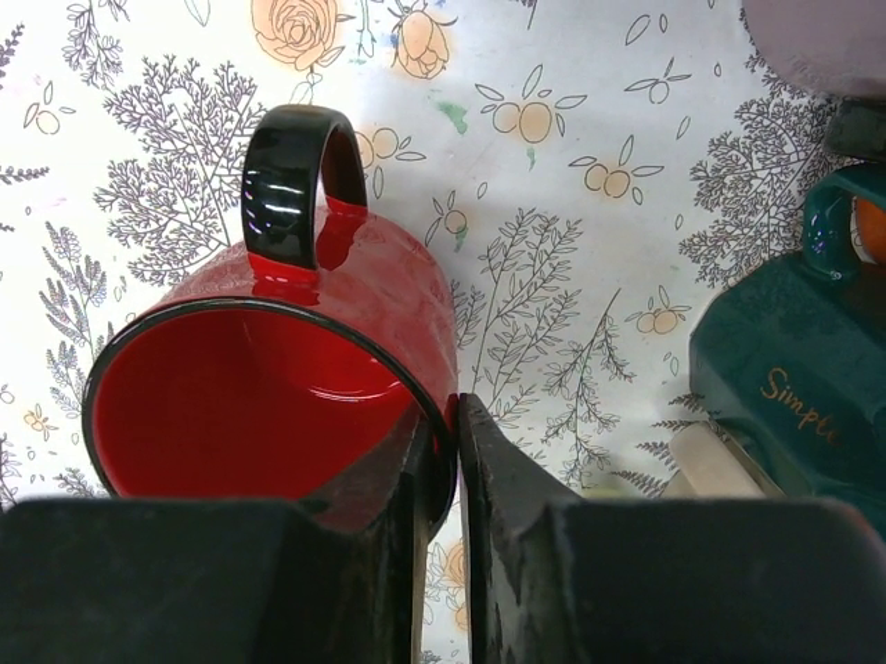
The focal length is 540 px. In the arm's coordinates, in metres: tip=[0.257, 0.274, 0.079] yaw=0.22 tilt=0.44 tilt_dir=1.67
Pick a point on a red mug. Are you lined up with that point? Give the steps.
Red mug: pixel (278, 363)
Where the gripper would land: (442, 408)
Error right in the picture ≈ -0.053 m
Error up in the picture ≈ -0.003 m
Picture right, in the arm's axes = (cos(yaw), sin(yaw)) = (cos(0.22), sin(0.22)) = (0.976, 0.218)
Picture up, in the arm's axes = (-sin(yaw), cos(yaw)) = (-0.218, 0.976)
Move = error right × picture right + error up × picture up = -0.053 × (0.976, 0.218) + (-0.003) × (-0.218, 0.976) = (-0.051, -0.014) m
Goal = tip + move = (0.257, 0.274) + (-0.051, -0.014) = (0.206, 0.260) m
Length of the move = √((-0.051)² + (-0.014)²) = 0.053 m
Lined up (within 0.02 m)? 0.053 ≥ 0.02, so no
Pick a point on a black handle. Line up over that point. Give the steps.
Black handle: pixel (299, 144)
Where the gripper would land: (442, 408)
Error right in the picture ≈ -0.027 m
Error up in the picture ≈ 0.071 m
Picture right, in the arm's axes = (cos(yaw), sin(yaw)) = (cos(0.22), sin(0.22)) = (0.976, 0.218)
Picture up, in the arm's axes = (-sin(yaw), cos(yaw)) = (-0.218, 0.976)
Move = error right × picture right + error up × picture up = -0.027 × (0.976, 0.218) + 0.071 × (-0.218, 0.976) = (-0.042, 0.063) m
Goal = tip + move = (0.257, 0.274) + (-0.042, 0.063) = (0.215, 0.337) m
Length of the move = √((-0.042)² + 0.063²) = 0.076 m
Lined up before the move (within 0.02 m)? 0.076 ≥ 0.02, so no
